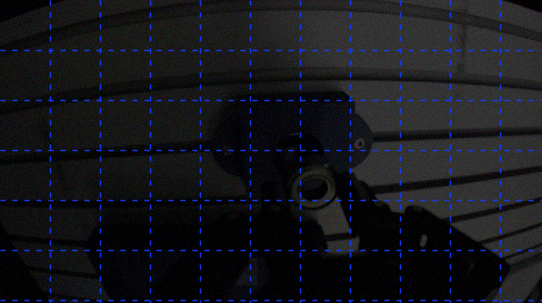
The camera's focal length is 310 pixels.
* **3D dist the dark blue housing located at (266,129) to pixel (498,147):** 23.9 cm.
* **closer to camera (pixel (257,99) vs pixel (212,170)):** Pixel (257,99).
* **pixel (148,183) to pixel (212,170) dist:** 5.6 cm.
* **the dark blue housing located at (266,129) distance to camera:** 19.9 cm.
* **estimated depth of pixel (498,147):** 24.1 cm.
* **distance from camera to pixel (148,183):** 24.1 cm.
